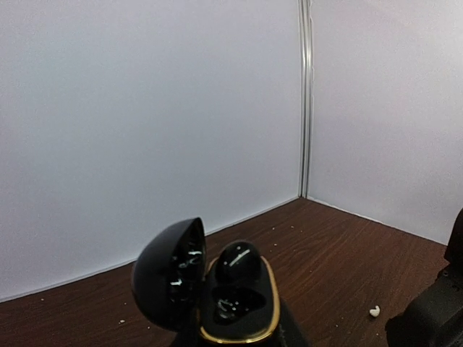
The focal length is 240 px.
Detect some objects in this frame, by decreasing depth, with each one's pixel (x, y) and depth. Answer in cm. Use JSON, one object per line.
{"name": "small white fragment", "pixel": [375, 312], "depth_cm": 35.6}
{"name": "black earbud", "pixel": [239, 260], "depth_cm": 7.8}

